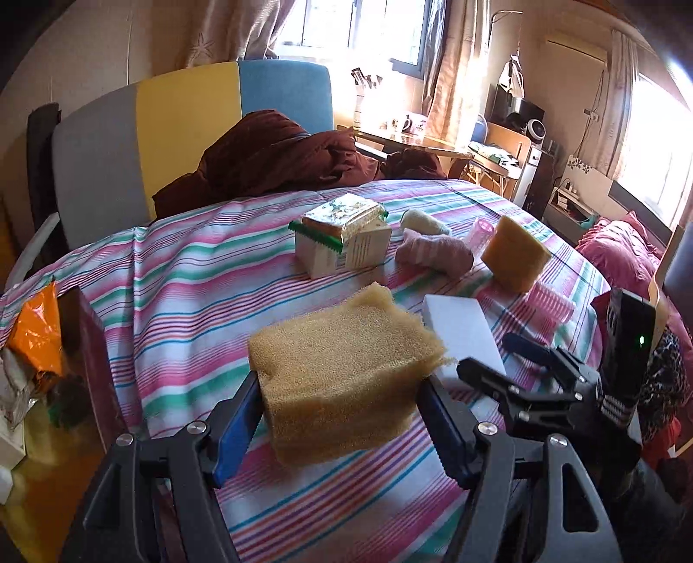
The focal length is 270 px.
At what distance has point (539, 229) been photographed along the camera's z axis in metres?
0.515

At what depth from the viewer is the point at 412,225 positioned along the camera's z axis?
0.339 meters

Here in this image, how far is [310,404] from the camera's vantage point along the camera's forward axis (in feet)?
0.313

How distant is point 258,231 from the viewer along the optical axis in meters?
0.339

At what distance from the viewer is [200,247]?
11.36 inches

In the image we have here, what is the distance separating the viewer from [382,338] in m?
0.117

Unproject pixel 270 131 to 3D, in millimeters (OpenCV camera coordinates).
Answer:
(-132, -322, 410)

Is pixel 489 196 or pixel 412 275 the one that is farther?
pixel 489 196

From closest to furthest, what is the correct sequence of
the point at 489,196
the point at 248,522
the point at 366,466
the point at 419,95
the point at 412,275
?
the point at 248,522 < the point at 366,466 < the point at 412,275 < the point at 489,196 < the point at 419,95

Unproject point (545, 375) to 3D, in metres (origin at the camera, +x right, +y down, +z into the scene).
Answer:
(0.208, 0.074, 0.205)

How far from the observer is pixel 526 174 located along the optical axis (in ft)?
5.398

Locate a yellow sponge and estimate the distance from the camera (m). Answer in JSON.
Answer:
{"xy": [342, 368], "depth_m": 0.106}

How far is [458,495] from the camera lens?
0.426ft

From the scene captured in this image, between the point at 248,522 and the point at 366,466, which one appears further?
the point at 366,466

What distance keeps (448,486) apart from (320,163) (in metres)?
0.469

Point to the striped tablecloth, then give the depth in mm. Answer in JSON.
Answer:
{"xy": [182, 281], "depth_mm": 238}

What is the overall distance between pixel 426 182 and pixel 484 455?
25.87 inches

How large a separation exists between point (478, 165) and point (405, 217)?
65.10 inches

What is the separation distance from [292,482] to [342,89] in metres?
1.399
